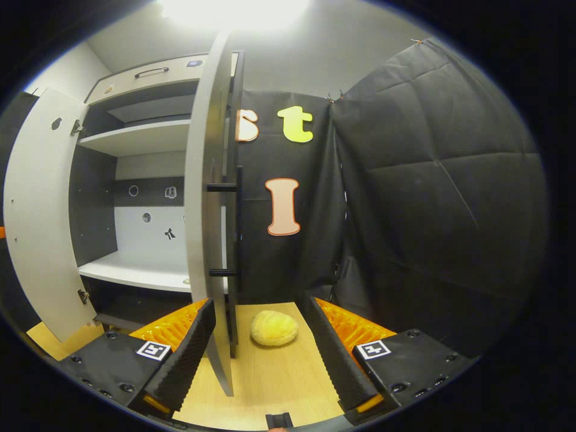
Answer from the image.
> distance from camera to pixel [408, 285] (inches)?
Approximately 19 inches
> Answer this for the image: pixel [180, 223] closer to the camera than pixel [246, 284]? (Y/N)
Y
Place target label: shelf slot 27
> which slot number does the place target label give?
Slot 27
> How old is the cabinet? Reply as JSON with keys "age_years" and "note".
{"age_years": null, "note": "can't tell the cabinet's age from the photo"}
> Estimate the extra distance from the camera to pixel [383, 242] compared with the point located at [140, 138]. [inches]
Approximately 11 inches
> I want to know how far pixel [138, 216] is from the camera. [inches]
Approximately 18 inches
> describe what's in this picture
A two-fingered gripper is over a wooden surface with a yellow rounded object on it, beside an open cabinet with shelves and black fabric hung behind with letter shapes on it.
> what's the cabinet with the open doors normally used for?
Storing things on shelves
